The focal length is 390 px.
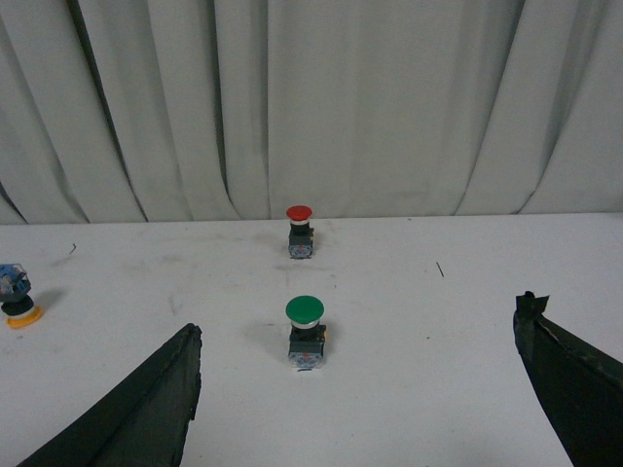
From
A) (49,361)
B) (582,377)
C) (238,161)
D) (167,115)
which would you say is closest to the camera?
(582,377)

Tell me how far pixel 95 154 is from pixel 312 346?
489 mm

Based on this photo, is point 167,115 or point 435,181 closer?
point 167,115

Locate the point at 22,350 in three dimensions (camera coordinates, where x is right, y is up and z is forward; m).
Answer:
(-0.340, -0.133, 0.451)

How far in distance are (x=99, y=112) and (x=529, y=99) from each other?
64.9 cm

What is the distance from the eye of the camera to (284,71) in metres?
0.544

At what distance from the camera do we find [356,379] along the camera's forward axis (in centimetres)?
40.6

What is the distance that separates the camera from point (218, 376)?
414 millimetres

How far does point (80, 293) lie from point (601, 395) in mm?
607

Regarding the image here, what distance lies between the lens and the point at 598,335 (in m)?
0.452

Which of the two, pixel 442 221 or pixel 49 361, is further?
pixel 442 221

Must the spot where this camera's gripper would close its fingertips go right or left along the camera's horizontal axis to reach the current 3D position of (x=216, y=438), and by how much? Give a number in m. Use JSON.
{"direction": "left", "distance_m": 0.095}

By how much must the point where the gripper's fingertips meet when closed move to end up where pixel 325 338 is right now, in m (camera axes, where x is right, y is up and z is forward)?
(0.008, -0.096, 0.359)

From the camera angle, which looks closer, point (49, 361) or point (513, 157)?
point (49, 361)

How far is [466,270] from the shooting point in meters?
0.567

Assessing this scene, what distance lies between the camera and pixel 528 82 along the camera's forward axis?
0.552 metres

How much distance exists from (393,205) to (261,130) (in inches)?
10.47

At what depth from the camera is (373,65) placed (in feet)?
1.791

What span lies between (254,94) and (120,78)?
19.3 centimetres

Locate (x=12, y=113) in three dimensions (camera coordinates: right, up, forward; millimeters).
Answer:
(-460, 192, 589)

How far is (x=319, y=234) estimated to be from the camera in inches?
26.16

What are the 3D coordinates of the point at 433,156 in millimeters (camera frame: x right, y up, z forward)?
(199, 134, 631)

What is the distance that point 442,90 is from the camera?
56.9cm

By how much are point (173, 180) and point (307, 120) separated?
253 millimetres

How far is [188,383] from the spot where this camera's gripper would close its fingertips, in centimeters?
4.0

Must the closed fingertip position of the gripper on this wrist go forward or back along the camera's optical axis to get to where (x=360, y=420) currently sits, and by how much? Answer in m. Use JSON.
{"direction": "forward", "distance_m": 0.265}

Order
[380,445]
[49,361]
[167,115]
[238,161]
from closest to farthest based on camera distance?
1. [380,445]
2. [49,361]
3. [167,115]
4. [238,161]
